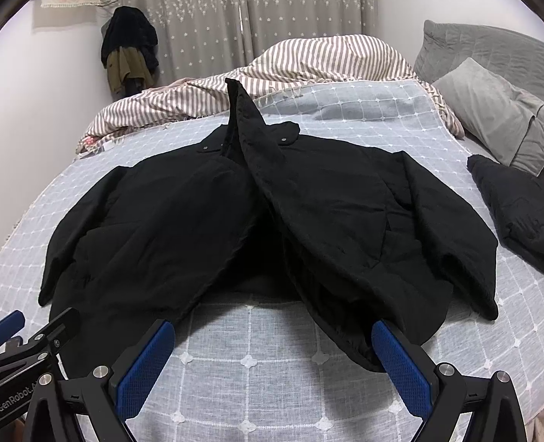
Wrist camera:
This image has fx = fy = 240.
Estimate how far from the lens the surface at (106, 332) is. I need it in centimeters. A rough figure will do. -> ~21 cm
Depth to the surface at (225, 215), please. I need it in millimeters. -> ~242 mm
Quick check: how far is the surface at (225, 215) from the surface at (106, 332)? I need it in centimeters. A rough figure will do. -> ~20 cm
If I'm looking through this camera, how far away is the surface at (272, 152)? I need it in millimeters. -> ~217 mm
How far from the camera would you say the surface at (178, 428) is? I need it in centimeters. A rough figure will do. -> ~14 cm
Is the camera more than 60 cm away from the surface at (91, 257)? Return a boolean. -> false
